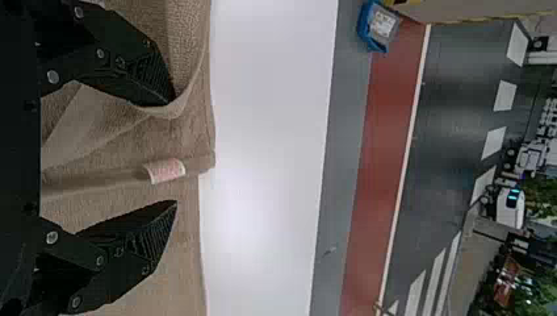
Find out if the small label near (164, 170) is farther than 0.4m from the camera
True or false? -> False
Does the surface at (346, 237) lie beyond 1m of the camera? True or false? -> True
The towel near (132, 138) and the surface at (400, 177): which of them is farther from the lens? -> The surface at (400, 177)
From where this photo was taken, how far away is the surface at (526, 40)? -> Approximately 6.04m
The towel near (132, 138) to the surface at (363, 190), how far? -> Approximately 2.33m
